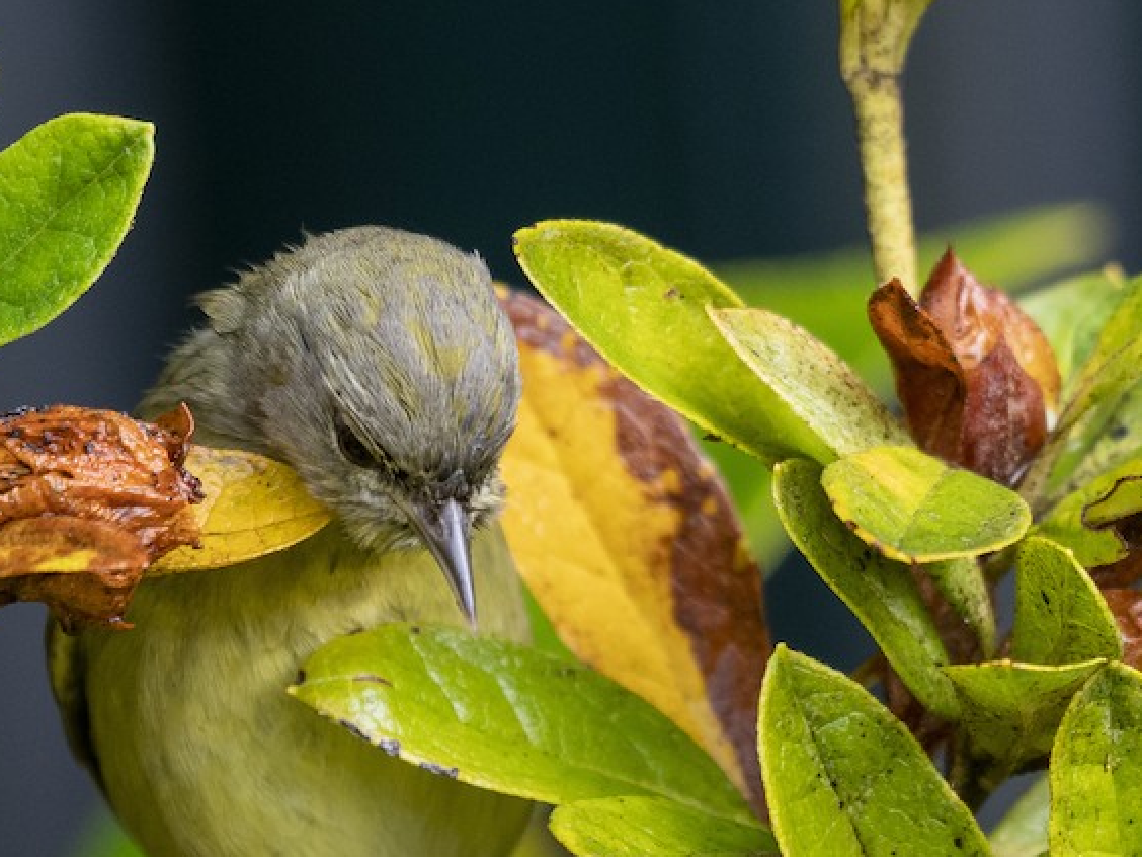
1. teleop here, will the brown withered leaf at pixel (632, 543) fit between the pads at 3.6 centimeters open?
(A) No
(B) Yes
B
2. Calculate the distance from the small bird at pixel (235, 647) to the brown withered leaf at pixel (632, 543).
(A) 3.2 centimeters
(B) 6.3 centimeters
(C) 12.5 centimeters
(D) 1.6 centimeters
B
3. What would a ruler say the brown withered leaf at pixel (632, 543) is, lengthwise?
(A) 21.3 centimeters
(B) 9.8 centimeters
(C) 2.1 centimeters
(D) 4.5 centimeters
D
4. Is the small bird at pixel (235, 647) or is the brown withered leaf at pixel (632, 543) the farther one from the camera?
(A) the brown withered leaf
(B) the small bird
B
